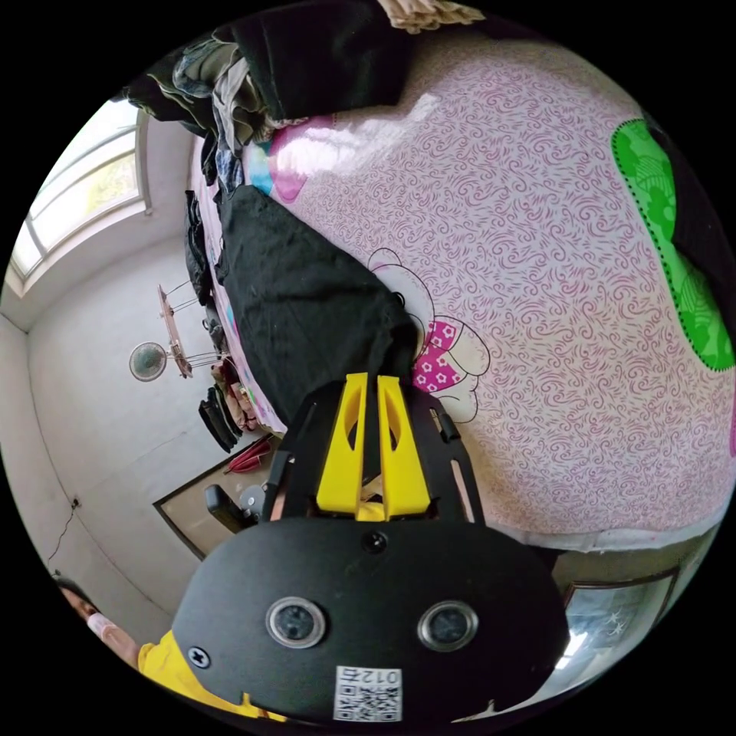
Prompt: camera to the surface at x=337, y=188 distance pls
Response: Somewhere near 17.2 centimeters.

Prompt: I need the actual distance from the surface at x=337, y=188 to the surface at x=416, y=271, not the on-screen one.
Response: 13.2 centimeters

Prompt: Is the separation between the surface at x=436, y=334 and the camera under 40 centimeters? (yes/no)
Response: Yes

